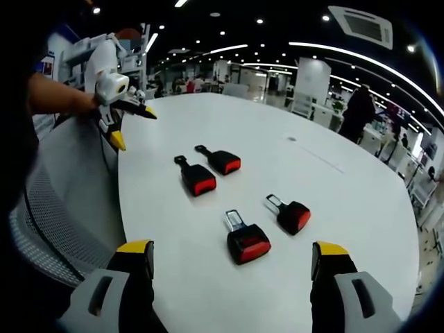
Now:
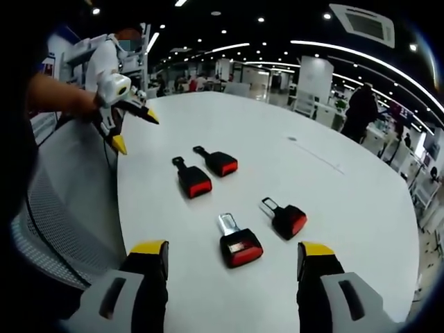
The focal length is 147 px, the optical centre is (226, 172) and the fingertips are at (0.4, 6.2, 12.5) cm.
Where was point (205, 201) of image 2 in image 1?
[210, 198]
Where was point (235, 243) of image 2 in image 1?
[243, 239]
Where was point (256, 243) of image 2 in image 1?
[264, 238]
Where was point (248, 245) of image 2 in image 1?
[255, 241]
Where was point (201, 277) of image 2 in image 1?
[209, 274]
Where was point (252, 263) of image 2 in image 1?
[260, 258]
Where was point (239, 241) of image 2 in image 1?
[247, 236]
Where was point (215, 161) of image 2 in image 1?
[218, 159]
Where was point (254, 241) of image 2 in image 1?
[262, 237]
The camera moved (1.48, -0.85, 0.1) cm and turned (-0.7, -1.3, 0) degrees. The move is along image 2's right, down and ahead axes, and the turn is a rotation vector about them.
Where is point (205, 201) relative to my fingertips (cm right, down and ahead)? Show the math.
Same point in image 1: (210, 198)
Lens distortion: small
Without the rotation = (210, 198) rotated by (0.7, 1.3, 0) degrees = (213, 196)
Disparity in x = 213 - 205 = 8 px, too small to triangulate
Estimated depth ≈ 27.7 cm
Right of the camera ≈ -4.1 cm
Down from the camera ≈ 5.7 cm
From the fingertips = (right, down, depth) - fingertips = (-4.1, 5.7, 27.7) - (0.4, 6.2, 12.5) = (-4.5, -0.5, 15.2) cm
Would closing now pinch that exact spot? no
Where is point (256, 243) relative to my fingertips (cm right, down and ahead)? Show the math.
Same point in image 1: (264, 238)
Lens distortion: too large to triangulate
Estimated depth ≈ 18.4 cm
Right of the camera ≈ 4.1 cm
Down from the camera ≈ 9.8 cm
From the fingertips = (right, down, depth) - fingertips = (4.1, 9.8, 18.4) - (0.4, 6.2, 12.5) = (3.7, 3.6, 5.9) cm
Would closing now pinch that exact spot? no
